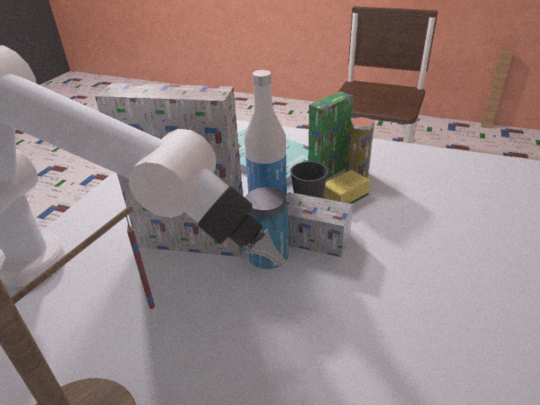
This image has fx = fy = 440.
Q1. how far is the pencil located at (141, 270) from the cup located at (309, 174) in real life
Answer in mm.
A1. 475 millimeters.

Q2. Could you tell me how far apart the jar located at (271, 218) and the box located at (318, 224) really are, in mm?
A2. 103 millimeters.

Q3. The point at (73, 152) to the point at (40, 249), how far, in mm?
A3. 281 millimeters.

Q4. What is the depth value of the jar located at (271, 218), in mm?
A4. 711 millimeters.

